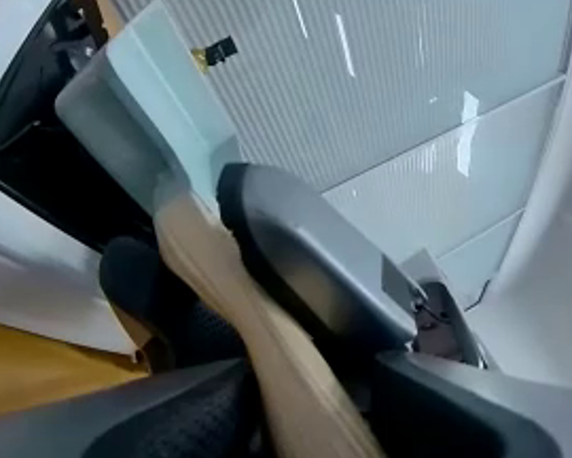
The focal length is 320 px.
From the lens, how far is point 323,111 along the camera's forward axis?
0.97m

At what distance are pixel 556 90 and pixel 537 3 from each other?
1.835 ft

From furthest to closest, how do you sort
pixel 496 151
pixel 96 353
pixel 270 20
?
pixel 496 151 → pixel 270 20 → pixel 96 353

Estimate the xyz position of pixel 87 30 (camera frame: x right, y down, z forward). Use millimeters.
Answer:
(-164, -155, 213)

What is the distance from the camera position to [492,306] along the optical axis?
3371mm

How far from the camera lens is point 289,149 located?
1.05 meters

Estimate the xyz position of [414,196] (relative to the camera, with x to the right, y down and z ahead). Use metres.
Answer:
(0.606, -0.153, 1.427)

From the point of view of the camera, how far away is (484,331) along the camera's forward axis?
10.926ft

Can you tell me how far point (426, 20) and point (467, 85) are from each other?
0.36 metres

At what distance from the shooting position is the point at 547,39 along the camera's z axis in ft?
3.06

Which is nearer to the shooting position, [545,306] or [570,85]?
[570,85]

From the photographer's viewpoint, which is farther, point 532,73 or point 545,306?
point 545,306

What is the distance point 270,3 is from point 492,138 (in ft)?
3.94

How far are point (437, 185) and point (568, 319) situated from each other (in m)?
2.70

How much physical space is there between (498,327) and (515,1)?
3614 millimetres

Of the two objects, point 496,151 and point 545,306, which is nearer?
point 496,151

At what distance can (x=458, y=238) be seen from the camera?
1.91 meters

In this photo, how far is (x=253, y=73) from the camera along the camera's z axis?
2.710 ft

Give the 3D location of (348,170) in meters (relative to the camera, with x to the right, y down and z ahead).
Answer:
(0.238, -0.224, 1.189)

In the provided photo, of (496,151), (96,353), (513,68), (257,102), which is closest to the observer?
(96,353)

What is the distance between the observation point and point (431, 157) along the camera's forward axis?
126.7 centimetres

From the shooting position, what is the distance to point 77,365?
19.1 cm

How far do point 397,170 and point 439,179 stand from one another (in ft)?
0.96
